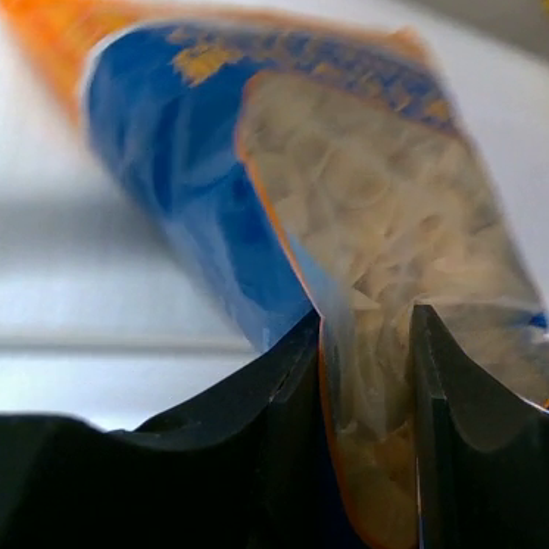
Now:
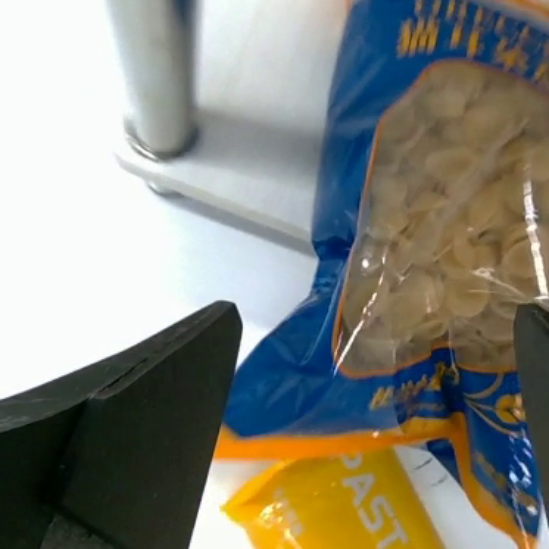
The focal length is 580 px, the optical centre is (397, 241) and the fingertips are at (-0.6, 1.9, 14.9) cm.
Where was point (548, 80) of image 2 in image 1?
[369, 88]
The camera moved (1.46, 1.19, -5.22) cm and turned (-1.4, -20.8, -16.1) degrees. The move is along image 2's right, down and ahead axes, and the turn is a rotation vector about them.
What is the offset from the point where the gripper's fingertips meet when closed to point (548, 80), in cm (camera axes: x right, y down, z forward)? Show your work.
In image 1: (369, 88)
Lens distortion: small
With the camera's turn undone = (369, 88) rotated by (1.4, 20.8, 16.1) degrees = (634, 92)
Shift in x = 634 - 548 = 86 px
Pixels from centre = 634 - 397 = 237 px
Depth = (focal length × move right - pixels from centre × move ahead) / shift = (580 × 1.46 - 237 × (-5.22)) / 86 = (846.8 - (-1237.14)) / 86 = 2083.94 / 86 = 24.2 cm
Right of the camera = (x - centre x) × depth / focal length = (548 - 397) × 24.2 / 580 = 6.3 cm
Down from the camera = (y - centre y) × depth / focal length = (80 - 241) × 24.2 / 580 = -6.7 cm
From the fingertips = (right, down, depth) - fingertips = (6.3, -6.7, 24.2) - (-0.6, 1.9, 14.9) = (6.9, -8.6, 9.3) cm
Between the fingers? no
